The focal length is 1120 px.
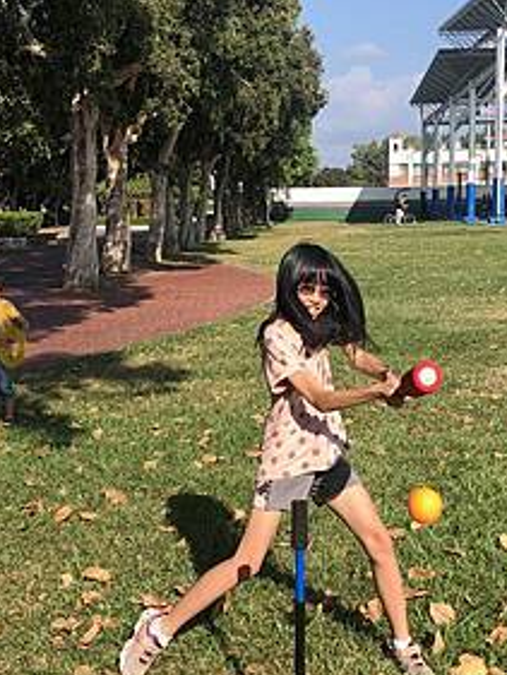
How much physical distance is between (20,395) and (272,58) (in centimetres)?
2483

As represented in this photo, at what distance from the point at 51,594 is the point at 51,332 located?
11.3 meters

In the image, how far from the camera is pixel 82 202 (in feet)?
75.8

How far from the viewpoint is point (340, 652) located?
4343 mm

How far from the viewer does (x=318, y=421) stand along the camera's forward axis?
3.84 metres

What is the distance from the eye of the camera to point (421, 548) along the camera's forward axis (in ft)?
18.1

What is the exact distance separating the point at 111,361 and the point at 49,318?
18.7ft

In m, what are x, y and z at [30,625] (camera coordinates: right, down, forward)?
(-0.96, 1.24, 4.75)

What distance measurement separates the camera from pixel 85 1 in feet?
42.1

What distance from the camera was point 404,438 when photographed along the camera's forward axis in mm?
8060

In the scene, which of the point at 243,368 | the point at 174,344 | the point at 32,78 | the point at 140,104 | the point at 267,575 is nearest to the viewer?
the point at 267,575

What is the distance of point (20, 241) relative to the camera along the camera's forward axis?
47068mm

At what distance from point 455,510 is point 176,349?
7.90 metres

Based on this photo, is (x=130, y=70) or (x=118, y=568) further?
(x=130, y=70)

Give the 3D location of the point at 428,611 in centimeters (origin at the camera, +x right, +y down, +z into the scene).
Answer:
(75, 117, 471)

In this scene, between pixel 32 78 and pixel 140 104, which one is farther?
pixel 140 104

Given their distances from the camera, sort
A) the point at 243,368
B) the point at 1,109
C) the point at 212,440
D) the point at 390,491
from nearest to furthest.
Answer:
the point at 390,491, the point at 212,440, the point at 243,368, the point at 1,109

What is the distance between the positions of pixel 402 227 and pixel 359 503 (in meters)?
60.5

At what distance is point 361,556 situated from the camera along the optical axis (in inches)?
218

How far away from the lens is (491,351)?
12.1 metres

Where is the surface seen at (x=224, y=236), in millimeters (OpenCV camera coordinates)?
(-1493, -5197, 58580)

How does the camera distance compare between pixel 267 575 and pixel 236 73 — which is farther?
pixel 236 73

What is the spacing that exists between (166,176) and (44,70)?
51.2 ft
